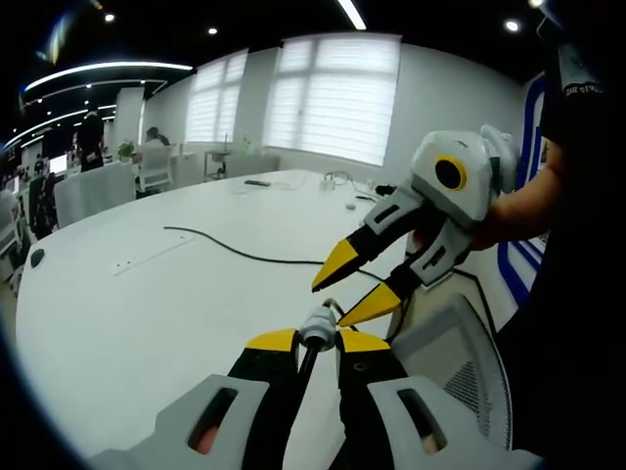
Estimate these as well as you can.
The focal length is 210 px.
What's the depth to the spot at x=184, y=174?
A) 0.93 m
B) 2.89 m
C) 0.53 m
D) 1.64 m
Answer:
B
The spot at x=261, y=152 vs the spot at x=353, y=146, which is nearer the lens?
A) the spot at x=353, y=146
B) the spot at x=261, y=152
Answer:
A
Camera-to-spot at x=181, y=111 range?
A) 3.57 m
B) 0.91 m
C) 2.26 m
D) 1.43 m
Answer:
A
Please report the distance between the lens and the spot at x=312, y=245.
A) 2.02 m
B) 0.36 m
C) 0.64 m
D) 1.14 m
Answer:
C
